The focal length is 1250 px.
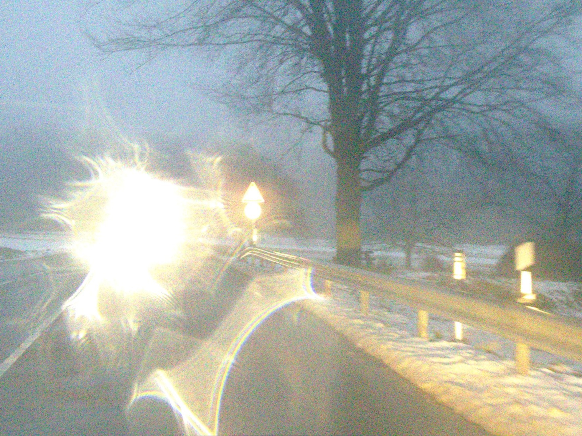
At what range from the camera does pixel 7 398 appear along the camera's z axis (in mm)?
10342

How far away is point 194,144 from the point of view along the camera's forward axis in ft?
150

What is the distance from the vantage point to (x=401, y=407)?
382 inches

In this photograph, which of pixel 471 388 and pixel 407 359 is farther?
pixel 407 359

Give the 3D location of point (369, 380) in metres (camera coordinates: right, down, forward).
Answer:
(0.71, 1.45, 11.18)

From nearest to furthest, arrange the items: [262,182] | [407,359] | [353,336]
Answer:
1. [407,359]
2. [353,336]
3. [262,182]

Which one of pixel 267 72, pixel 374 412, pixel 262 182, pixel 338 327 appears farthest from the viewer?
pixel 262 182

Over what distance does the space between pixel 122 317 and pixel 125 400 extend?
8.50 meters

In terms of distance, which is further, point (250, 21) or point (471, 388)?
point (250, 21)

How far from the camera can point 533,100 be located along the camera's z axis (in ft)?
85.6

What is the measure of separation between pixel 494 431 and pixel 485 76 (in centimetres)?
1980

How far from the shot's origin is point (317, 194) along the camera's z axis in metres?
45.7

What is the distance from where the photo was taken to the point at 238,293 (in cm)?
4585

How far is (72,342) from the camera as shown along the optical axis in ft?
49.2

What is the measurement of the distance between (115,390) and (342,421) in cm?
252

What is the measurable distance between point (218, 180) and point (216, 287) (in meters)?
3.90

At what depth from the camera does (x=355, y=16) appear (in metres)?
26.1

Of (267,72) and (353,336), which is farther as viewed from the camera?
(267,72)

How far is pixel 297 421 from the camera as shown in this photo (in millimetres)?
9262

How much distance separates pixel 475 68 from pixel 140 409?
61.6ft

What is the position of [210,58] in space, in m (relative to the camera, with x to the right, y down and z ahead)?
(-1.88, -3.69, 28.94)

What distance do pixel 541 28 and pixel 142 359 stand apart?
807 inches

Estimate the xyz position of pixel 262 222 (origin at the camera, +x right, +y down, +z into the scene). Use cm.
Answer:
(-105, 15, 4594)
